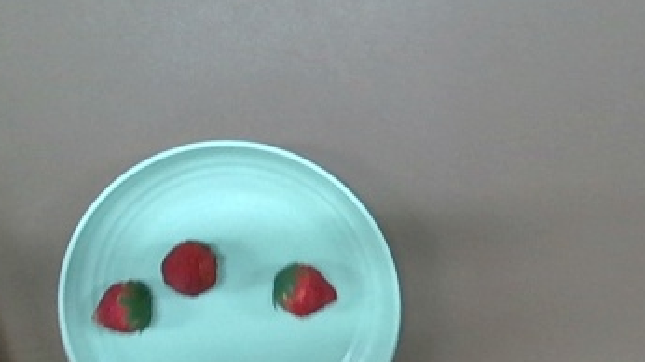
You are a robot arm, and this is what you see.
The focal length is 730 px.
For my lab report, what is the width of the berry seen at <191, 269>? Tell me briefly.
Around 0.031m across.
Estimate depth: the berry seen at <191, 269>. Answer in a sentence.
That's 0.411m.
